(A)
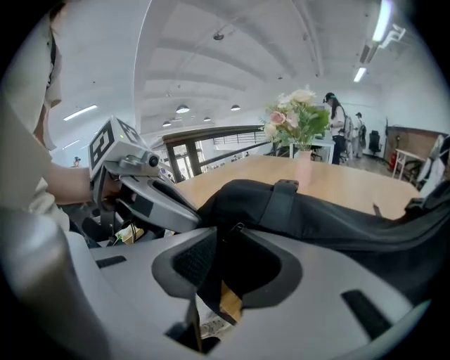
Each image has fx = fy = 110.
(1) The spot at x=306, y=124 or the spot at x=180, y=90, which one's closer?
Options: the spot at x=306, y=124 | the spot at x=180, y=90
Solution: the spot at x=306, y=124
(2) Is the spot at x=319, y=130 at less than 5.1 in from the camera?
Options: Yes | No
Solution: No
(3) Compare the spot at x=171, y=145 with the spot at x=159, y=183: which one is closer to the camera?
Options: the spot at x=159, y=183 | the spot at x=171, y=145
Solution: the spot at x=159, y=183
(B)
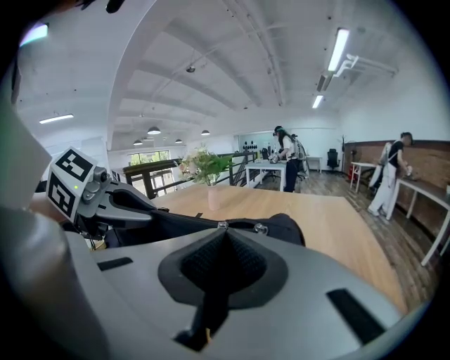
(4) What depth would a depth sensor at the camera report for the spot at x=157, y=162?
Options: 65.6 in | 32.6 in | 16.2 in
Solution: 32.6 in
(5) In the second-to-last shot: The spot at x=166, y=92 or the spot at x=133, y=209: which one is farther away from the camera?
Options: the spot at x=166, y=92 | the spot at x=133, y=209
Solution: the spot at x=166, y=92
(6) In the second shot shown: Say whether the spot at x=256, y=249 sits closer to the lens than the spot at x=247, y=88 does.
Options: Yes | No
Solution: Yes
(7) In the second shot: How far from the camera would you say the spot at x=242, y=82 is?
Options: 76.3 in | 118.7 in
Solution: 118.7 in
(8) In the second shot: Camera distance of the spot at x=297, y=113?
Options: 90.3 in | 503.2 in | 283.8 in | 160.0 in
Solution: 160.0 in
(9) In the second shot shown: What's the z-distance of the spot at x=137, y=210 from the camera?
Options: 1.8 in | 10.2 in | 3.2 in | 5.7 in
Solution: 5.7 in
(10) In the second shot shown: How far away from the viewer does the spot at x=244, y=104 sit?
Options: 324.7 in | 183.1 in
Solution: 183.1 in
